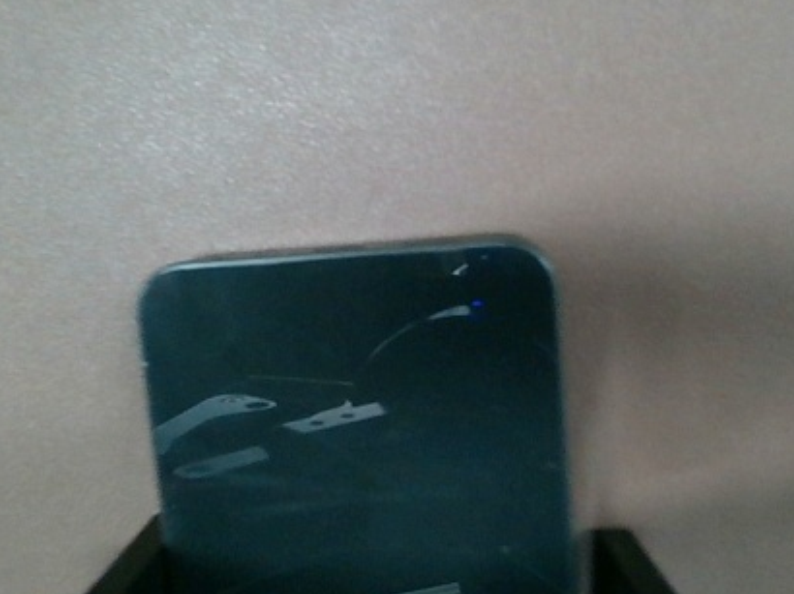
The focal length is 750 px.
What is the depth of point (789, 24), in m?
0.133
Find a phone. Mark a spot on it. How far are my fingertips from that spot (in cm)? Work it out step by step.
Where the fingertips would meet: at (401, 542), depth ≈ 16.4 cm
Phone: at (357, 403), depth ≈ 12.7 cm
Ahead = object depth − fingertip depth = 12.7 − 16.4 = -3.7 cm
Right of the fingertips ≈ -0.5 cm
Down from the fingertips ≈ -3.7 cm
Total distance = √(ahead² + right² + down²) = √((-3.7)² + (-0.5)² + (-3.7)²) = 5.3 cm
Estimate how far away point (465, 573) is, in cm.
12.7
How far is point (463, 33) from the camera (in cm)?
13.7
